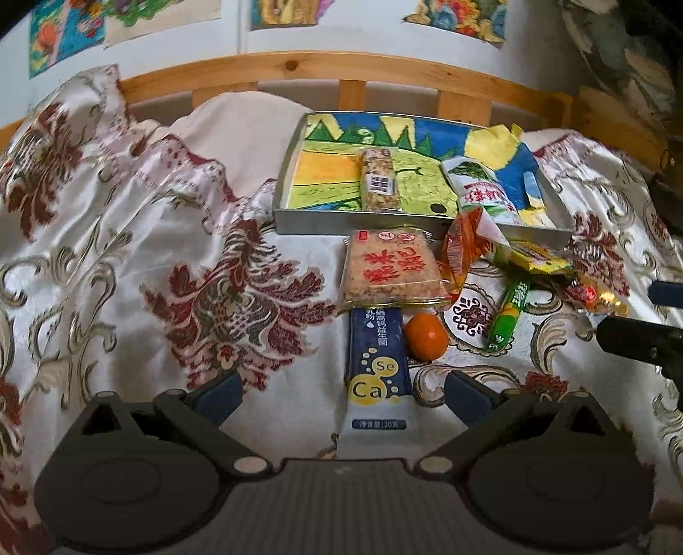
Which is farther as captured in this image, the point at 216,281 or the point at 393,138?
the point at 393,138

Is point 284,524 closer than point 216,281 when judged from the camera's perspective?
Yes

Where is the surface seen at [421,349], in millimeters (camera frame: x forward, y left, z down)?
(209, -52, 36)

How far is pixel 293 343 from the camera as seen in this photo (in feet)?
0.718

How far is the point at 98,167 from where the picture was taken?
0.275 m

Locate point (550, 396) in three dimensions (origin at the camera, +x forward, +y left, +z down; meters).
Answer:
(0.166, -0.133, 0.064)

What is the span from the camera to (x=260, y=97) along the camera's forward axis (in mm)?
417

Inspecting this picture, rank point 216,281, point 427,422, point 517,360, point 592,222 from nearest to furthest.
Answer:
point 427,422, point 517,360, point 216,281, point 592,222

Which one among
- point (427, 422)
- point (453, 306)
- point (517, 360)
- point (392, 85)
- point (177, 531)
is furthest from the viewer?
point (392, 85)

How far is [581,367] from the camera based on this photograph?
6.94 inches

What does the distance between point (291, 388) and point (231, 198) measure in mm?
291

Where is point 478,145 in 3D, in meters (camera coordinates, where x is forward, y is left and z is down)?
(0.445, -0.221, -0.249)

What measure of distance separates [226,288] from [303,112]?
1.178 ft

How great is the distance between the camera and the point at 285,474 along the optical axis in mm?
55

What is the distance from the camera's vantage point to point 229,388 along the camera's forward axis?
4.80 inches

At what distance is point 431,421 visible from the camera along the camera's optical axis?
15.8cm

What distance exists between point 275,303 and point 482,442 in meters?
0.202

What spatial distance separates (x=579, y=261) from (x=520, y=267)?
82 millimetres

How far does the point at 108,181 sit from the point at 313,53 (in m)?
0.378

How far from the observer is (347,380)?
0.188 m

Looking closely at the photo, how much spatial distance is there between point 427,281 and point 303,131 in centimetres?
33.9

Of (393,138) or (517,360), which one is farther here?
(393,138)

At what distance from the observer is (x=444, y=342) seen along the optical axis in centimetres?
21.1
